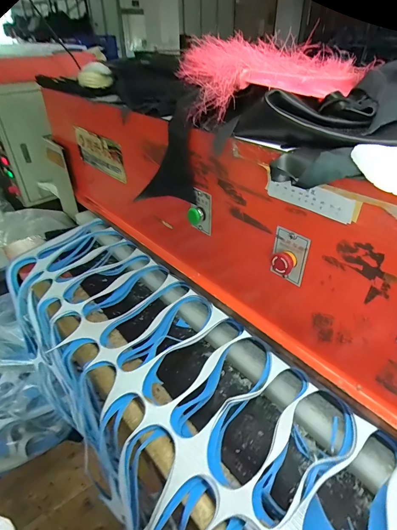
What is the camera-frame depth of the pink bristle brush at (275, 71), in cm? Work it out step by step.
Edge pixels: (194, 103), (374, 65)
Physical size across the line of sight ~ 31.0 cm
Size in the image = sqrt((374 - 194)**2 + (103 - 65)**2) = 184 px
Focal length ~ 310 px
Depth = focal length * physical size / size in the image = 310 * 31.0 / 184 = 52.2 cm
